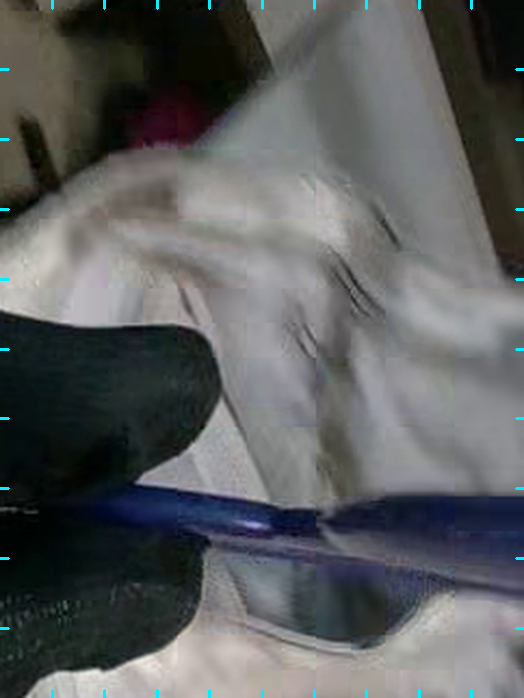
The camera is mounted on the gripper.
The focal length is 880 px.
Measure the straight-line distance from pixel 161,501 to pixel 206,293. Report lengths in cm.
25.6 centimeters
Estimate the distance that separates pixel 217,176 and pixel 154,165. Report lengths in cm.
2.5 centimeters
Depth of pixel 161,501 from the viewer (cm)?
8.6 centimeters
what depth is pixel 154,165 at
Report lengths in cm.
32.6 centimeters
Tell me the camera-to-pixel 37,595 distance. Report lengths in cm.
6.6 centimeters
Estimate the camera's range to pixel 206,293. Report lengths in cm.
34.0 centimeters
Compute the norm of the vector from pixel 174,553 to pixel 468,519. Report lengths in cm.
2.8 centimeters
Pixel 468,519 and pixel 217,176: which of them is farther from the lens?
pixel 217,176
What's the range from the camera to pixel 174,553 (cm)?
8.4 centimeters
